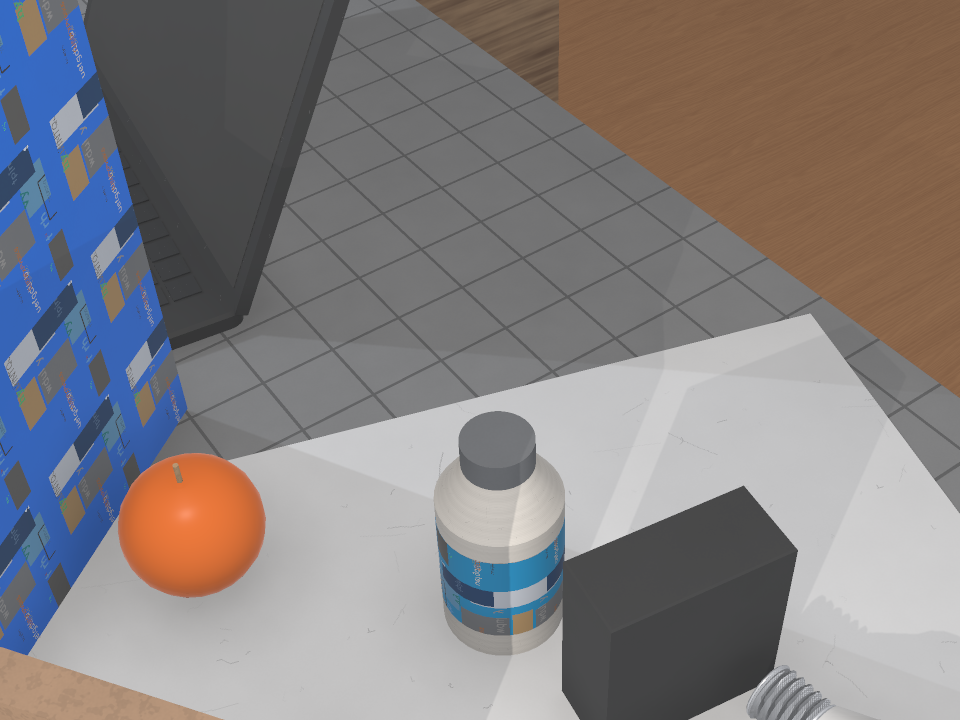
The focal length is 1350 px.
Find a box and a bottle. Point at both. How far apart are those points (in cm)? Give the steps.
Box: pixel (676, 613), depth ≈ 49.3 cm
Bottle: pixel (500, 537), depth ≈ 52.7 cm
Offset across the image ≈ 6.8 cm
Depth offset = 52.7 - 49.3 = 3.4 cm
Distance = √(offset across the image² + depth offset²) = √(6.8² + 3.4²) = 7.6 cm
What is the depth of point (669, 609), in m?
0.489
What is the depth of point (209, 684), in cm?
57.5
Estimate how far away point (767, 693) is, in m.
0.525
